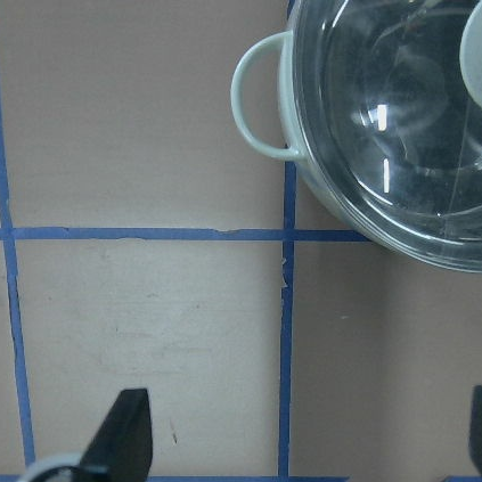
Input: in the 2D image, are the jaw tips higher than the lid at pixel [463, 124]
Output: No.
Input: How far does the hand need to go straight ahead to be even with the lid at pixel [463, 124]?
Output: 25.7 cm.
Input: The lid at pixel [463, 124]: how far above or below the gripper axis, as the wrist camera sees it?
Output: Up: 9.6 cm.
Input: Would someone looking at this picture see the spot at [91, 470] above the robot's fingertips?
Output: No.
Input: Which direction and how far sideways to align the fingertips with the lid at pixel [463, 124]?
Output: Right: 12.2 cm.
